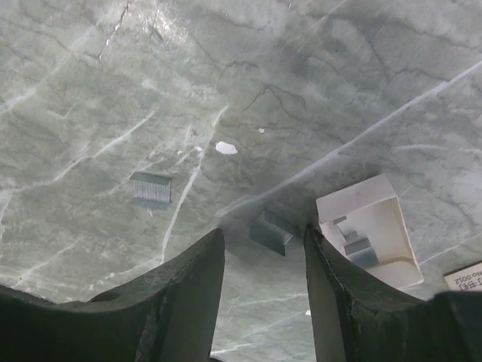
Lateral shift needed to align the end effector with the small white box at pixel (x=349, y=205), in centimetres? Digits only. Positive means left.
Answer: -3.4
